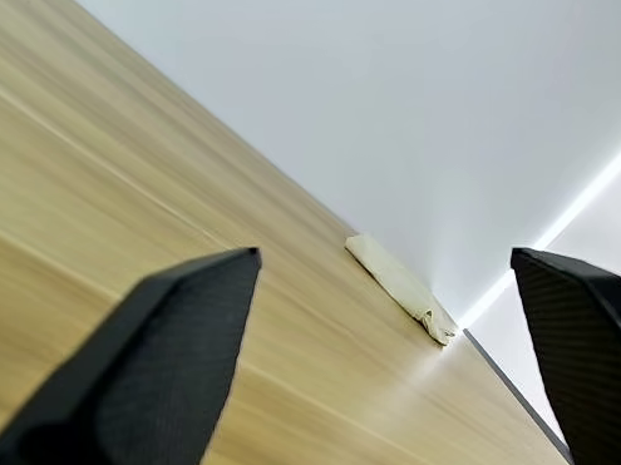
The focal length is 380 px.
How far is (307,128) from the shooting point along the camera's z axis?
62.9cm

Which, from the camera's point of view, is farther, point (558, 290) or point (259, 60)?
point (259, 60)

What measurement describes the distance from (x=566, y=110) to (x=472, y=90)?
0.23 m

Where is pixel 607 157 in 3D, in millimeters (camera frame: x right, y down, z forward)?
(659, -167, 791)

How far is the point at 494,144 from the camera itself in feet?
2.35

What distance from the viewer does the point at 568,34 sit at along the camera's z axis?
0.66 meters

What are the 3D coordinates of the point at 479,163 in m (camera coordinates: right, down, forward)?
(0.335, -0.137, 0.727)

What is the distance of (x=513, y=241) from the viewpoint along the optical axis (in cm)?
82.4

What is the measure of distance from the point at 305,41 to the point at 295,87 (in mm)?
66

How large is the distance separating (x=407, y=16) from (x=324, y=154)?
0.25 meters

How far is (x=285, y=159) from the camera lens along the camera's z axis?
643 mm

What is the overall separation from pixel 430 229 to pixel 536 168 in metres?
0.26

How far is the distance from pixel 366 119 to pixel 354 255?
240mm

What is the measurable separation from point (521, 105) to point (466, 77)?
5.55 inches

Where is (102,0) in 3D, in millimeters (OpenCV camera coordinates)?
(-266, -298, 511)

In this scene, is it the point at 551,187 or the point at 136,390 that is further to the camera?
the point at 551,187

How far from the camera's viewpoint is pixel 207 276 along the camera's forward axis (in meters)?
0.07

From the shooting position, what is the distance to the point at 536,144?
73.8 cm

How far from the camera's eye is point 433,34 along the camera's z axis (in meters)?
0.61

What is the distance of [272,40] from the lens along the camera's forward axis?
564 millimetres

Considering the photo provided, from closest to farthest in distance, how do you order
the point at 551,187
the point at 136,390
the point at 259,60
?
the point at 136,390
the point at 259,60
the point at 551,187

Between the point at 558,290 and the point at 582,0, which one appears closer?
the point at 558,290

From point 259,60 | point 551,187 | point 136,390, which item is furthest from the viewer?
point 551,187
